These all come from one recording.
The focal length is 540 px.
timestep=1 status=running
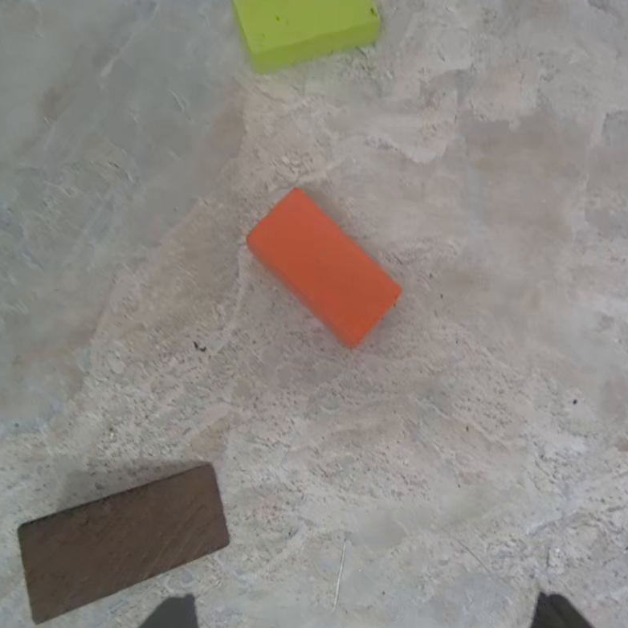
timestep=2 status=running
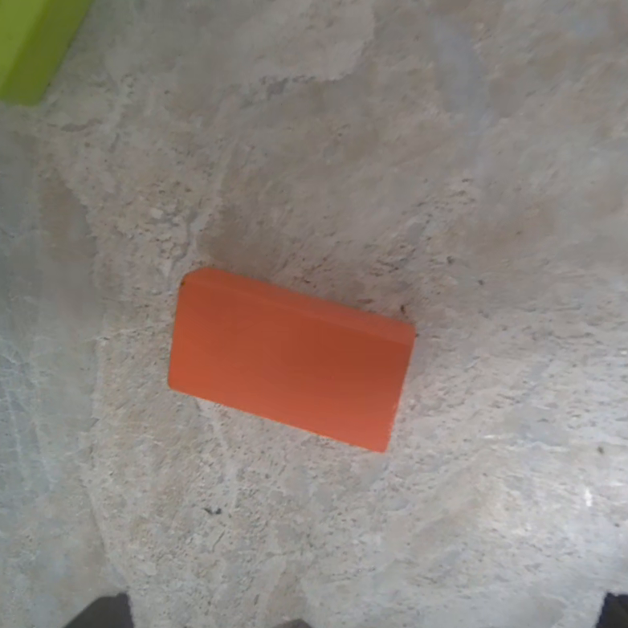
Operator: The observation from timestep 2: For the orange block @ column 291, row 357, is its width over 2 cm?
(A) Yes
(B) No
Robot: (A)
